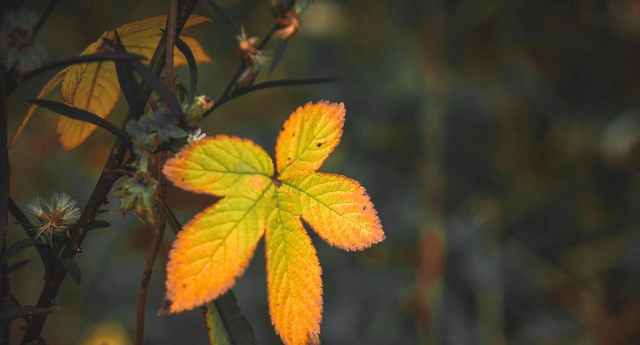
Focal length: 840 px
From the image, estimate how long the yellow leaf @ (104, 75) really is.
Probably 3.4 inches.

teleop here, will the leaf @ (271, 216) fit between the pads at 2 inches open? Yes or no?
no

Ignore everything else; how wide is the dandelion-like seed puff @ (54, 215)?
0.6 inches wide.

